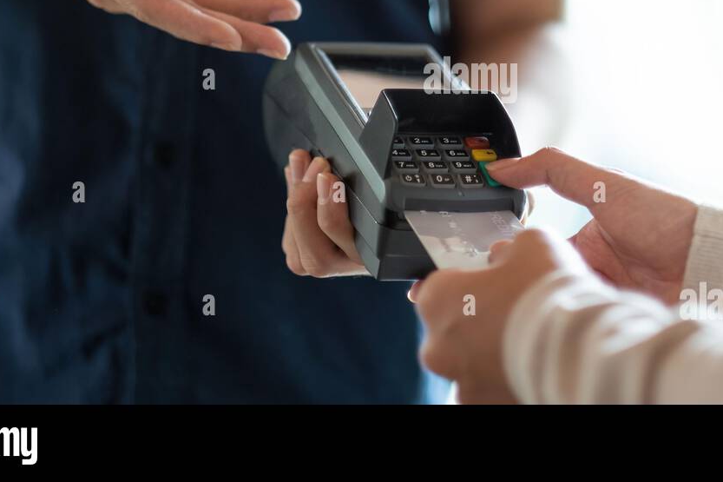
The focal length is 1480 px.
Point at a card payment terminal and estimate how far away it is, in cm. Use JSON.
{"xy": [391, 140], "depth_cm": 74.9}
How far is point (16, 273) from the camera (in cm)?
91.5
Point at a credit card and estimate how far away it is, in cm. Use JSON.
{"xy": [462, 235], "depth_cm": 72.7}
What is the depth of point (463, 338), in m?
0.626
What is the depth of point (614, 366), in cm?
57.4
